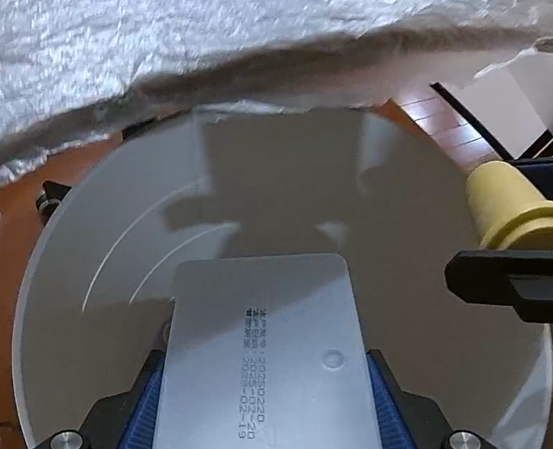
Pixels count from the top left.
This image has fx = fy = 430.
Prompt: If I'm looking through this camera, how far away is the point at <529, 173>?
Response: 13.0 cm

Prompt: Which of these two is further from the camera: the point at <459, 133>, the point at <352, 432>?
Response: The point at <459, 133>

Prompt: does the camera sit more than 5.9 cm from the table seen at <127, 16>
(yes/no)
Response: Yes

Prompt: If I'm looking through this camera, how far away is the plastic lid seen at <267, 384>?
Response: 9.2 cm

